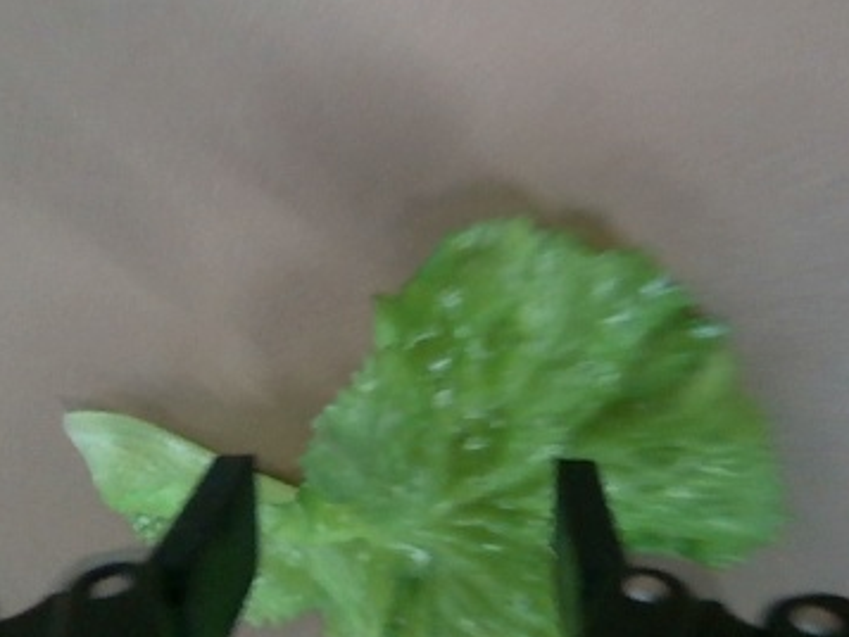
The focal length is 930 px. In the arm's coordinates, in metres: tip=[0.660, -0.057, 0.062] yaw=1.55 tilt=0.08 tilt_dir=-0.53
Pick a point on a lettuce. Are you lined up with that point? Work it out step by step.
Lettuce: pixel (500, 443)
Going straight down, the gripper lands at: (424, 422)
Error right in the image ≈ 0.018 m
Error up in the image ≈ -0.006 m
Image right, in the arm's axes = (cos(yaw), sin(yaw)) = (cos(1.55), sin(1.55)) = (0.021, 1.000)
Image up, in the arm's axes = (-sin(yaw), cos(yaw)) = (-1.000, 0.021)
Move = error right * image right + error up * image up = 0.018 * (0.021, 1.000) + (-0.006) * (-1.000, 0.021) = (0.006, 0.018) m
New position = tip + move = (0.660, -0.057) + (0.006, 0.018) = (0.666, -0.039) m
Length of the move = sqrt(0.006^2 + 0.018^2) = 0.019 m
Lined up (within 0.02 m)? 0.019 < 0.02, so yes
